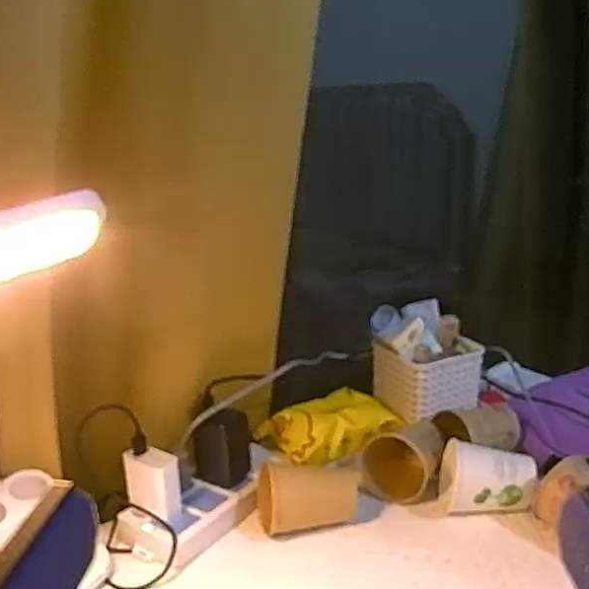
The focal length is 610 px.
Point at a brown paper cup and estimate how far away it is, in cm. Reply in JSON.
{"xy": [296, 498], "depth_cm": 50.4}
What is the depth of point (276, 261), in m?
0.555
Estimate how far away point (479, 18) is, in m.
1.094
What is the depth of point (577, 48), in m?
1.071
